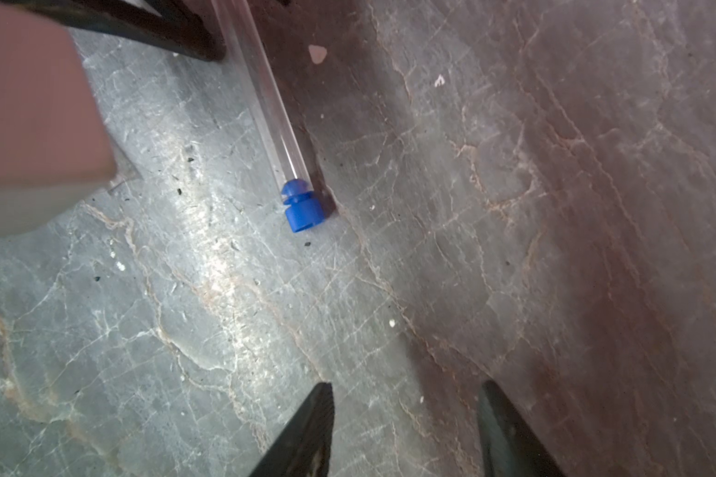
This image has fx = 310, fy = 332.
To tow the test tube closer to the centre of the photo, which side of it should the rope be tied to, right or left?
Right.
Tapping the test tube on its right edge sends it which way, away from the centre or toward the centre of the image?
Away from the centre.
Turn the image a quarter turn anticlockwise: which of the blue stopper or the test tube is then nearer the left-hand edge?
The test tube.
